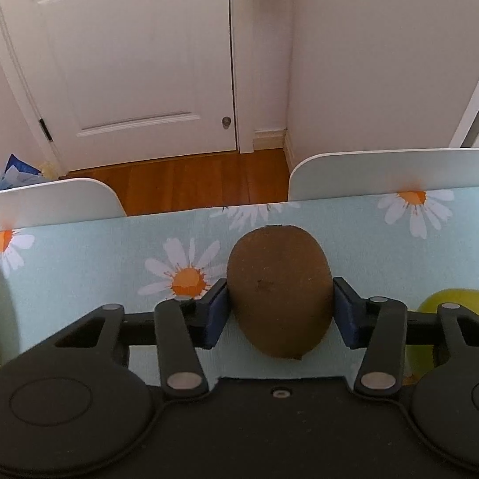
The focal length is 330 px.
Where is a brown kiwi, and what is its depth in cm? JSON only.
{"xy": [279, 279], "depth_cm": 13.1}
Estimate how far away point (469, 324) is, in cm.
8.3
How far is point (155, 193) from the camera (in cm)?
119.6
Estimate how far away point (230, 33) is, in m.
0.906
